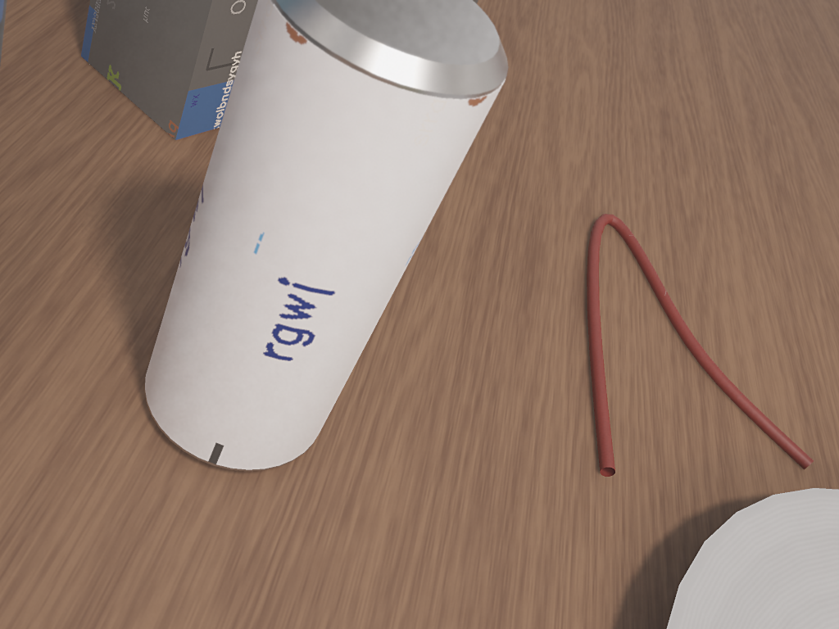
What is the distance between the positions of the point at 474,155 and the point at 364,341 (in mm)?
218

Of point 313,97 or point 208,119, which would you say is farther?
point 208,119

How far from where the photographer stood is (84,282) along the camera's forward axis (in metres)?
0.276

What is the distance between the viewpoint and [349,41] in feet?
0.537

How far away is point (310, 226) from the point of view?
0.615 ft

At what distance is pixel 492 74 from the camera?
0.588 ft

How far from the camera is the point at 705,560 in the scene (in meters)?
0.266

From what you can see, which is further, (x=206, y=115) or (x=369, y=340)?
(x=206, y=115)

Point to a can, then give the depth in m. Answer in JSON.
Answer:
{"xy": [313, 214], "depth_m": 0.186}

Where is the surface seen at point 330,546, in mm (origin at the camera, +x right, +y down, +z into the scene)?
(-24, 64, 245)

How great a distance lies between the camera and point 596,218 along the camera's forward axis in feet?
1.410

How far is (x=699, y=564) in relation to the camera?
0.866ft

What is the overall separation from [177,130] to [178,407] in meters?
0.143

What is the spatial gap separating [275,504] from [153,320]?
0.236 feet

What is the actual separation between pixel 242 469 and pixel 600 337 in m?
0.166

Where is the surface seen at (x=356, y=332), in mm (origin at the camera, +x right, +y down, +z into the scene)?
(-15, 4, 219)

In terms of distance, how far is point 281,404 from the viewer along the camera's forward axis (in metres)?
0.227

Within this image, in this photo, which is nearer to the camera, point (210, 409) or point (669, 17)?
point (210, 409)
